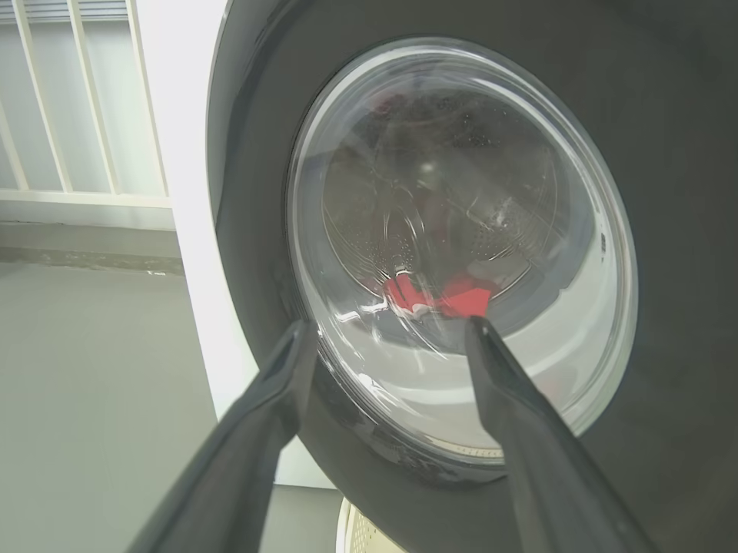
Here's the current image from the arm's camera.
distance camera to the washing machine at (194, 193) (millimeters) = 421
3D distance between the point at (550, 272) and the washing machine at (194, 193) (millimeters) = 415
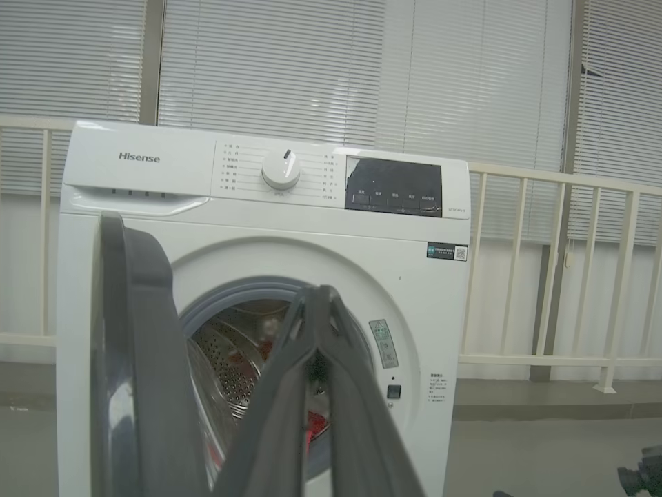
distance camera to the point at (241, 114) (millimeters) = 1356
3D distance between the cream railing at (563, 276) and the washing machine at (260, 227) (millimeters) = 1624
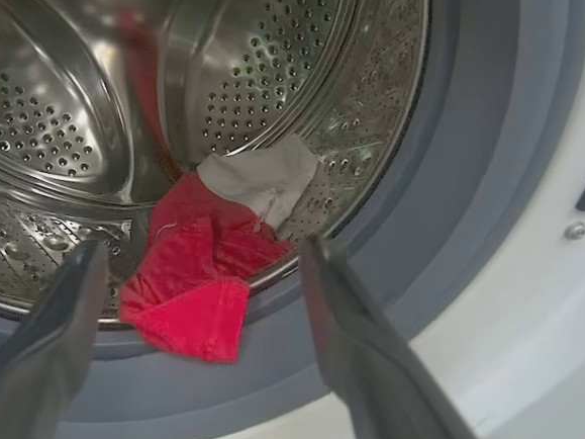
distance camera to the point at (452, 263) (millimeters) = 229
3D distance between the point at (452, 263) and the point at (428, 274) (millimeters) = 11
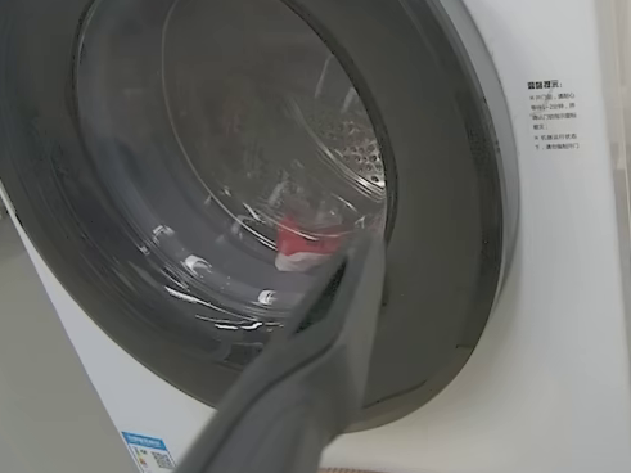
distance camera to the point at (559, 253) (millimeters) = 419
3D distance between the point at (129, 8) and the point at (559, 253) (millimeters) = 398
